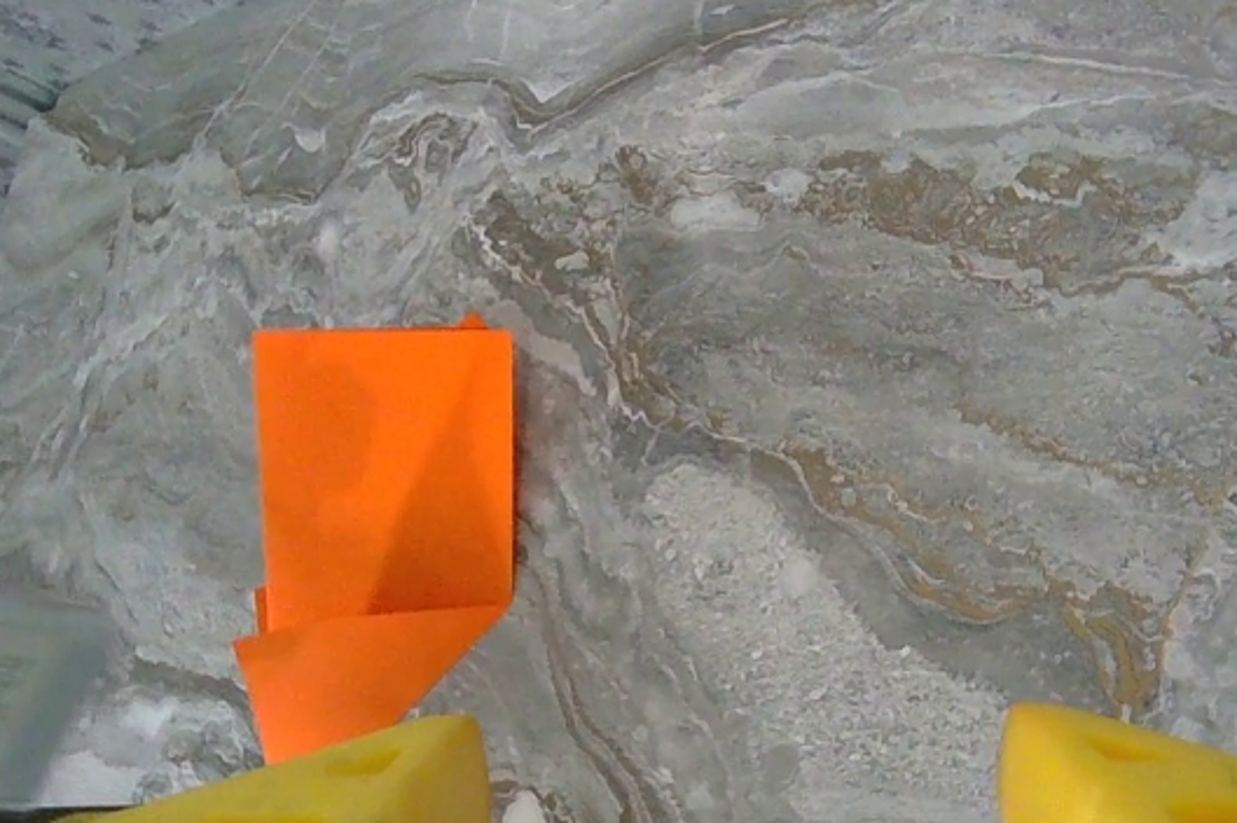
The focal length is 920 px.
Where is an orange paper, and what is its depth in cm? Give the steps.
Location: (387, 426)
Edge pixels: (265, 540), (513, 540)
Apparent span = 513 - 265 = 248 px
True span ~ 9.3 cm
Depth = focal length * true span / apparent span = 920 * 9.3 / 248 = 34.5 cm
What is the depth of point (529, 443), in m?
0.346
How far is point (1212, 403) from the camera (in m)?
0.237
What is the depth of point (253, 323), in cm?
45.4
